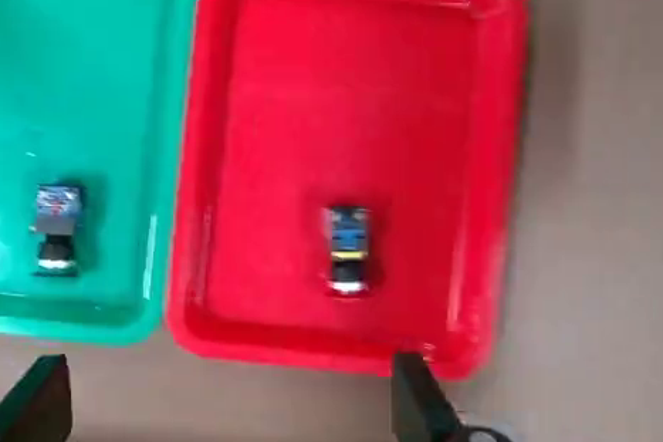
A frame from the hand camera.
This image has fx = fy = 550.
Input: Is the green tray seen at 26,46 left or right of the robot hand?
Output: left
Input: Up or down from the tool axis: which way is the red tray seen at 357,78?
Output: up
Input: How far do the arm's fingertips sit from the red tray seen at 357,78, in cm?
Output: about 34.5 centimeters
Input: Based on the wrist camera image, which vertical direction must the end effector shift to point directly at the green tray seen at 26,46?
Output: up
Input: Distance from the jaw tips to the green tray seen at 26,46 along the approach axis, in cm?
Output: about 32.3 centimeters
